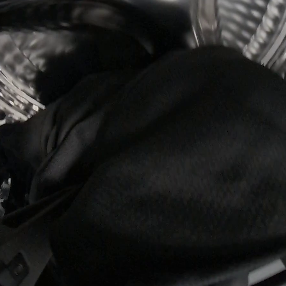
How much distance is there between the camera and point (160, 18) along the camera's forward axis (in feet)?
0.426

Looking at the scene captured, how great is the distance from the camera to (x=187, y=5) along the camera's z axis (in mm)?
118

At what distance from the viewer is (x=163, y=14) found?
0.127 metres

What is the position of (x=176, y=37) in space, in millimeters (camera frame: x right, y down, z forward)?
(33, -108, 145)

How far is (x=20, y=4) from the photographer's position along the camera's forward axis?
0.108 metres

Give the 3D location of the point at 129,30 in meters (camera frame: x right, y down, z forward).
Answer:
(-0.016, -0.112, 0.142)

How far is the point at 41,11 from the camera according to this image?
119mm

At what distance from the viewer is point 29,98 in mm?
221

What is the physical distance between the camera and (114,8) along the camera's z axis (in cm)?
12.3

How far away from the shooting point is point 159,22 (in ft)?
0.438

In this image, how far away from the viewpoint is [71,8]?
4.76 inches

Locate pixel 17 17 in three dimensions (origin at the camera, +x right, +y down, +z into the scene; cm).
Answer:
(-13.9, -12.2, 12.1)
